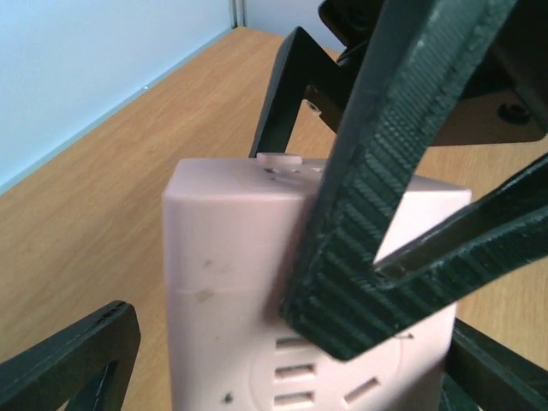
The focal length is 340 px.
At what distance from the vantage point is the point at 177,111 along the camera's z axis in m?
0.556

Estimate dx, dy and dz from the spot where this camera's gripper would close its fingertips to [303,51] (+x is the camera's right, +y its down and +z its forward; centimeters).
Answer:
(1.1, -8.7, 2.3)

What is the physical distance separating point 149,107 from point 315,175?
55.9cm

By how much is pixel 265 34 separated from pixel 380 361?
2.514 ft

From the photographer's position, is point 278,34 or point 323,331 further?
point 278,34

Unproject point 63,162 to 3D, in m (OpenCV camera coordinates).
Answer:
(-0.303, -0.060, 0.486)

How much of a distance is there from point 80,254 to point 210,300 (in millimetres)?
398

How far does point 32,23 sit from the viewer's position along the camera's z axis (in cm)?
43.2

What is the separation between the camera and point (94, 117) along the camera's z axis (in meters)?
0.569

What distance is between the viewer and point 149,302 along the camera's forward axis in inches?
13.92

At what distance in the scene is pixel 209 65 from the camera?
64.5 centimetres

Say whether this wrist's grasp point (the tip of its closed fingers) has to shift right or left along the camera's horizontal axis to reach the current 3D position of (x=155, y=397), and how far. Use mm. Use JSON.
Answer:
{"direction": "left", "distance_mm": 105}

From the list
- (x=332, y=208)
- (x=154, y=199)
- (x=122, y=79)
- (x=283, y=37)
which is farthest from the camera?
(x=283, y=37)

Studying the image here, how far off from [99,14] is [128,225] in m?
0.338

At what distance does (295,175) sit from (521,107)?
0.192ft

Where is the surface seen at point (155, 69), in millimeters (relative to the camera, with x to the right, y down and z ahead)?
(-224, -258, 646)

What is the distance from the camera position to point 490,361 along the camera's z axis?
0.200 ft

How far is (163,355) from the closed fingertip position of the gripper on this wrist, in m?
0.273

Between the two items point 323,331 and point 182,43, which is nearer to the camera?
point 323,331

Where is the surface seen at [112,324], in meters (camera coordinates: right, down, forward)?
(-0.038, 0.029, 0.080)

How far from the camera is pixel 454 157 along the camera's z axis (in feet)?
1.586

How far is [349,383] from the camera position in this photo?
67 mm

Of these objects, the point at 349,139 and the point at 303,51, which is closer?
the point at 349,139

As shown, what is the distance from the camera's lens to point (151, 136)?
518mm

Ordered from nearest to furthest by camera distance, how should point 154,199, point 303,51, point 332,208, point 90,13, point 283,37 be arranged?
point 332,208
point 303,51
point 154,199
point 90,13
point 283,37

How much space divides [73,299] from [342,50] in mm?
642

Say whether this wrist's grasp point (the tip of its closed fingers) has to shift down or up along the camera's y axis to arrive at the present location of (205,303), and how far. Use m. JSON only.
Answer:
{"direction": "up", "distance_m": 0.017}
